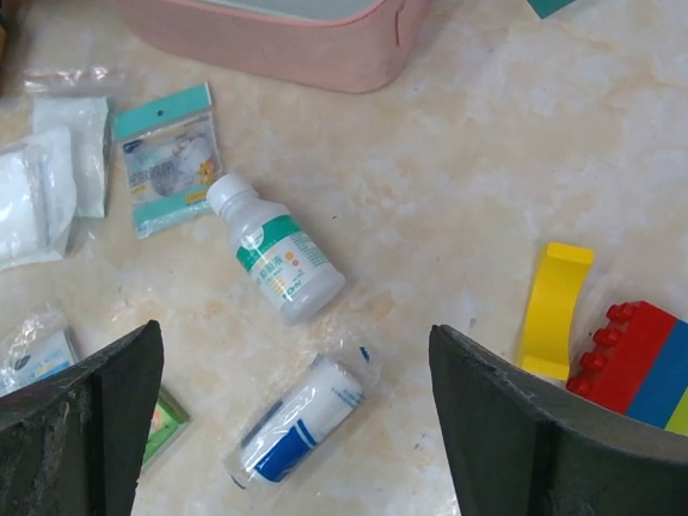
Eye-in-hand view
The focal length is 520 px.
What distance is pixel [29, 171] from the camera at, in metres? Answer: 0.366 metres
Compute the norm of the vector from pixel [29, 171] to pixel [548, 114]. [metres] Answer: 0.365 metres
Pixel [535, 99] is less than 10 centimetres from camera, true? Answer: no
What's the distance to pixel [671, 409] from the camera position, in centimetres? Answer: 27.5 centimetres
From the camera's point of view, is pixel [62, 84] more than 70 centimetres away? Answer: no
